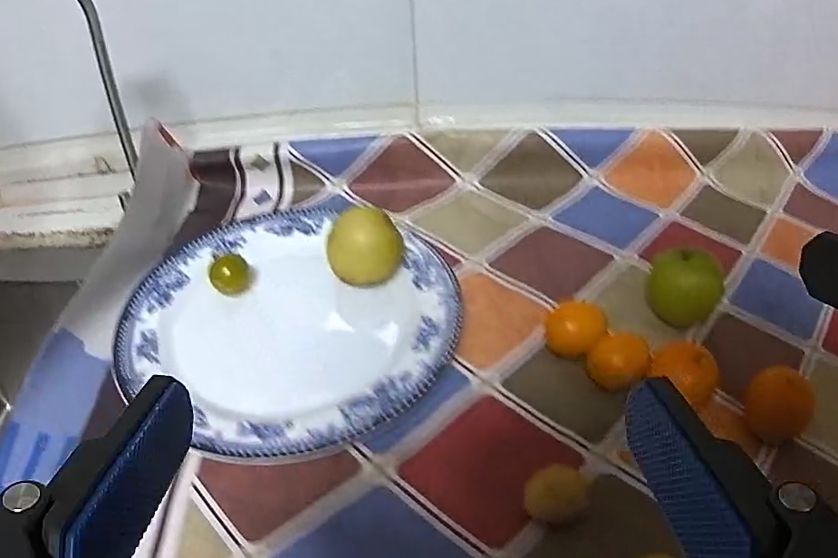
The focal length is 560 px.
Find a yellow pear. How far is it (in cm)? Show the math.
Location: (362, 245)
Endpoints: (336, 220), (393, 277)
Span in the image = √((393 - 336)² + (277 - 220)²) = 81 px
Actual span ≈ 5.1 cm
Depth = focal length × actual span / span in the image = 560 × 5.1 / 81 = 35.3 cm
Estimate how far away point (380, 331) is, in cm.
32.6
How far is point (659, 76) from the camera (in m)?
0.449
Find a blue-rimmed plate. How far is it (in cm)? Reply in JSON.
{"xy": [406, 380], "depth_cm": 28.6}
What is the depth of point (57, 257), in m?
0.443
